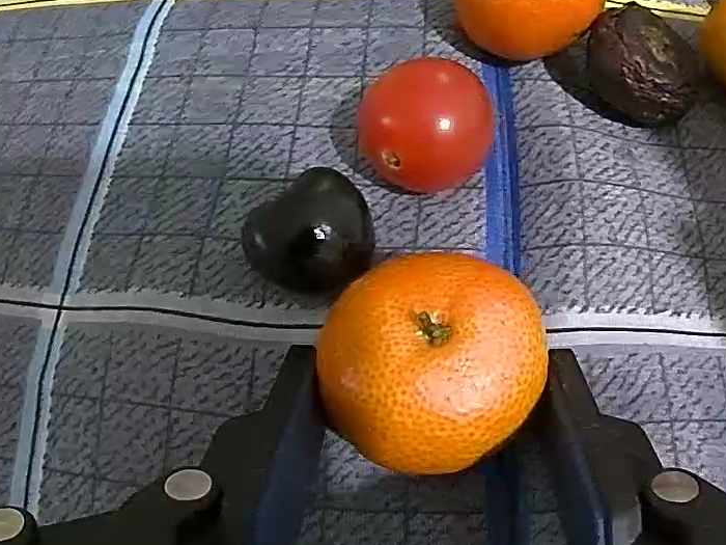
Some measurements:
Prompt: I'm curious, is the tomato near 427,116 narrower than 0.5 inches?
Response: No

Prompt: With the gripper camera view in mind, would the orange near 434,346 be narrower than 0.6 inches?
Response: No

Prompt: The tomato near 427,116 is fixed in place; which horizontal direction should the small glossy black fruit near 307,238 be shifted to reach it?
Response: Right

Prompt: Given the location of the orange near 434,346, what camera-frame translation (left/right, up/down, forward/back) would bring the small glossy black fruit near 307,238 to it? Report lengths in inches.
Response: Right: 1.0 inches, down: 0.6 inches, back: 1.0 inches

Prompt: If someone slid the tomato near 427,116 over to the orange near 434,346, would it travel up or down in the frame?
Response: Down

